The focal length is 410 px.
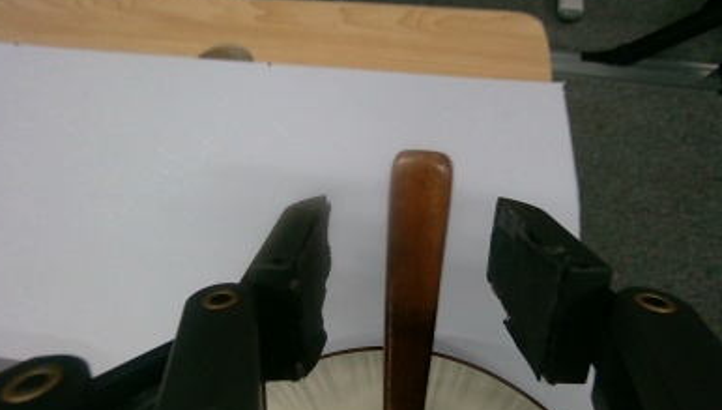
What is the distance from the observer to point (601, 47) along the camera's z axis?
119.5 cm

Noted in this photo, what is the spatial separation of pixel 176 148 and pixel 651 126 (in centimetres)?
119.9

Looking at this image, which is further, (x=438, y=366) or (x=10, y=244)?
(x=10, y=244)

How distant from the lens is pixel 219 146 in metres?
0.261

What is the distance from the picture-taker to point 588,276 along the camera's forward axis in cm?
6.8

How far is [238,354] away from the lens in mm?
63

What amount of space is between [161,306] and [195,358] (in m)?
0.171

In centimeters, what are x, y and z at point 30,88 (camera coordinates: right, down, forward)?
(-23.7, -8.3, 29.6)

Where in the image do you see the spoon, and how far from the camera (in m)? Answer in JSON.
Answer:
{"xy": [418, 268], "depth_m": 0.086}

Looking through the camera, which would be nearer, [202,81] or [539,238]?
[539,238]

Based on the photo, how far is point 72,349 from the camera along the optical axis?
0.204 meters

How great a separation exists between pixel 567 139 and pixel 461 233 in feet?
0.314

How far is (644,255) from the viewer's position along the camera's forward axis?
34.95 inches

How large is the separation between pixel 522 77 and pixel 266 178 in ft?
0.671

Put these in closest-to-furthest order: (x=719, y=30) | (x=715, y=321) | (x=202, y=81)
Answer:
(x=202, y=81), (x=715, y=321), (x=719, y=30)

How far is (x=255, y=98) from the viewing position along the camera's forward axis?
28.0 cm

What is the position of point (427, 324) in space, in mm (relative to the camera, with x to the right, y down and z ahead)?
(15, 27, 90)

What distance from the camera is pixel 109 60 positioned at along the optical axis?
1.005 ft
